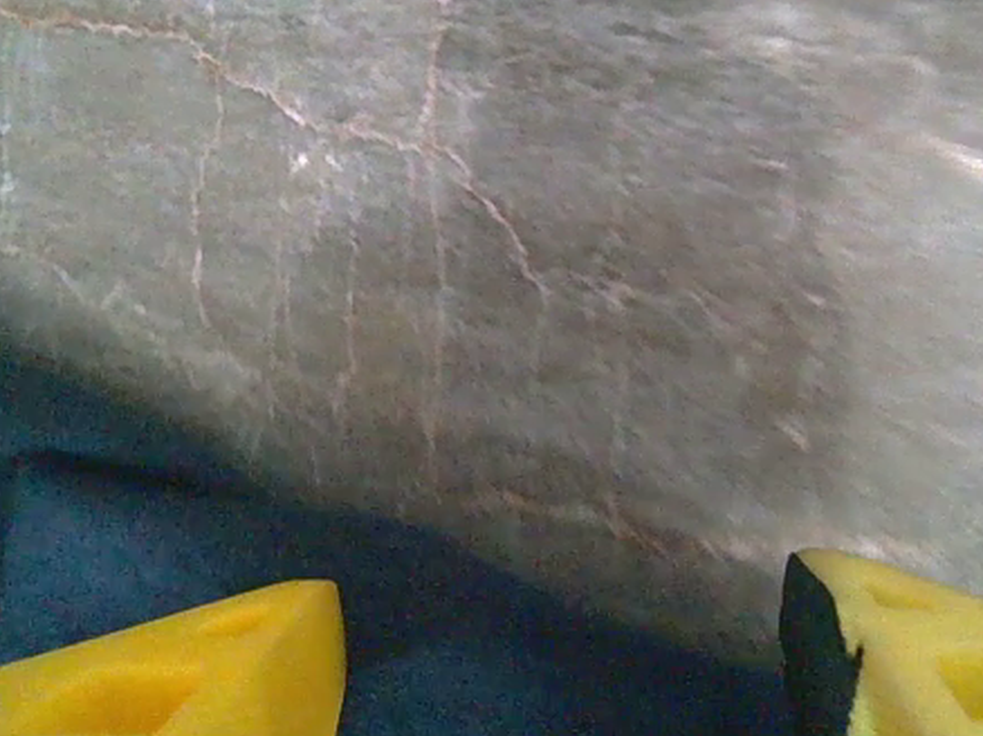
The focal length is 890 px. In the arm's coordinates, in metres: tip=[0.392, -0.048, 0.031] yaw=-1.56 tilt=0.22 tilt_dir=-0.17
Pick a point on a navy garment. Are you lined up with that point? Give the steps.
Navy garment: pixel (28, 517)
Where the gripper would land: (554, 522)
Offset right in the image ≈ -0.063 m
Offset up in the image ≈ 0.005 m
Image right, in the arm's axes = (cos(yaw), sin(yaw)) = (cos(-1.56), sin(-1.56)) = (0.011, -1.000)
Image up, in the arm's axes = (-sin(yaw), cos(yaw)) = (1.000, 0.011)
Move = offset right × image right + offset up × image up = -0.063 × (0.011, -1.000) + 0.005 × (1.000, 0.011) = (0.004, 0.063) m
Goal = tip + move = (0.392, -0.048) + (0.004, 0.063) = (0.396, 0.015) m
Length of the move = √(0.004² + 0.063²) = 0.063 m
Lined up (within 0.02 m)? 0.063 ≥ 0.02, so no
